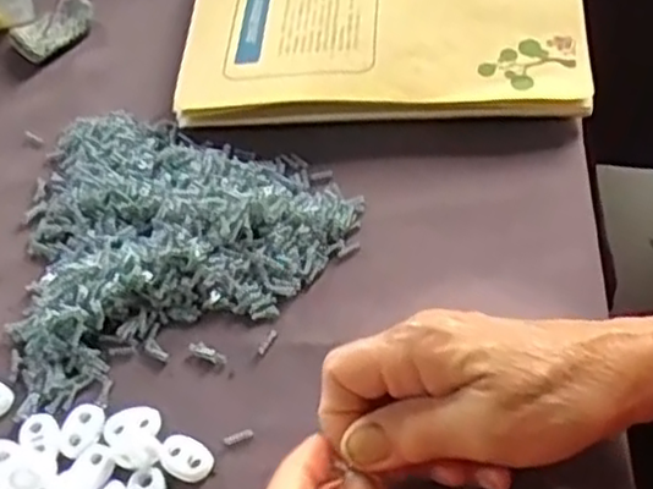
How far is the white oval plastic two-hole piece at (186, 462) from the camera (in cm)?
33.4
